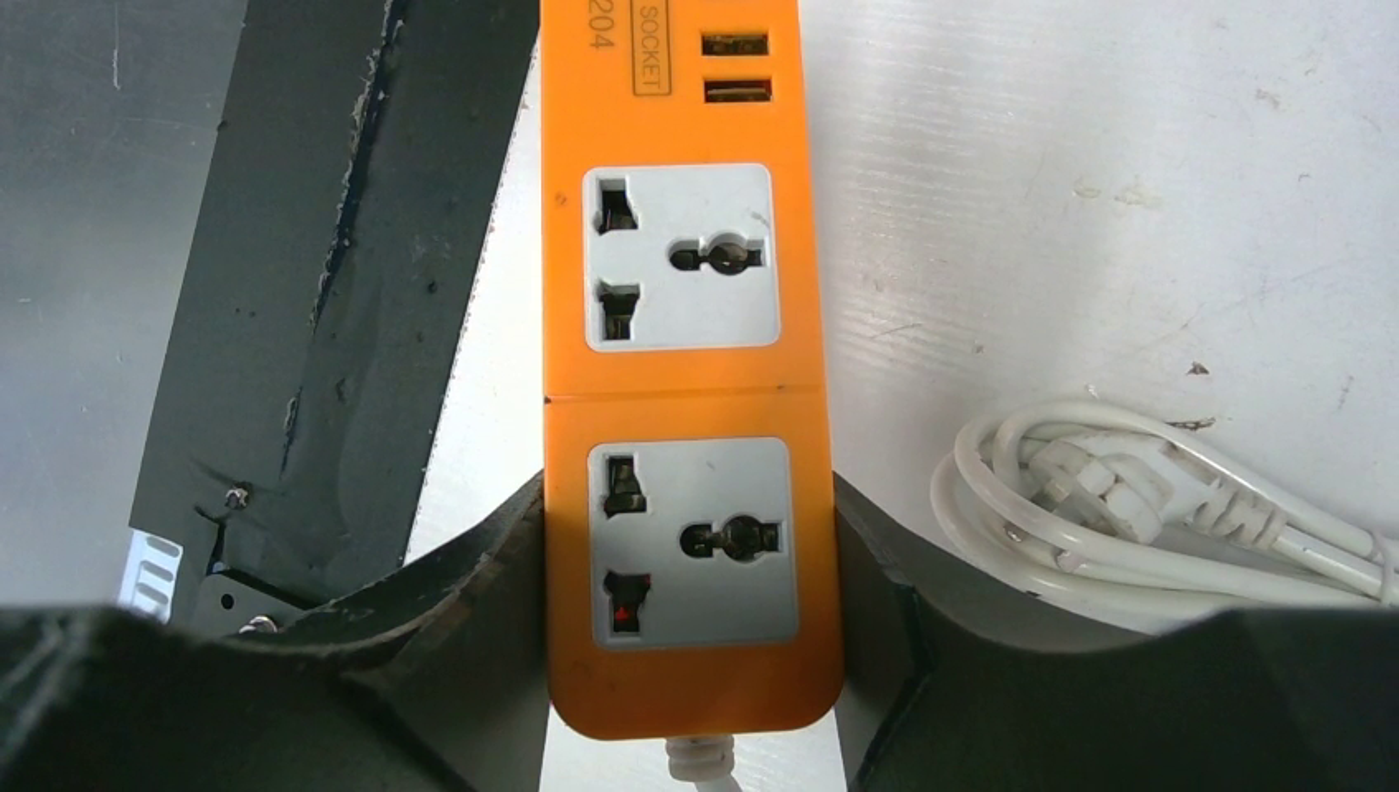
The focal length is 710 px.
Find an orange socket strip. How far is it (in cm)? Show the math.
Pixel: (687, 436)
Endpoints: (545, 370), (822, 363)
Size in pixels = √((822 - 545)² + (370 - 363)²) = 277 px
Physical size ≈ 4.9 cm
Distance from the camera = focal length · physical size / size in pixels = 710 · 4.9 / 277 = 12.6 cm
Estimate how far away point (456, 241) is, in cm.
26.2
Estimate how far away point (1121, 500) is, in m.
0.21
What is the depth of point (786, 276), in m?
0.13
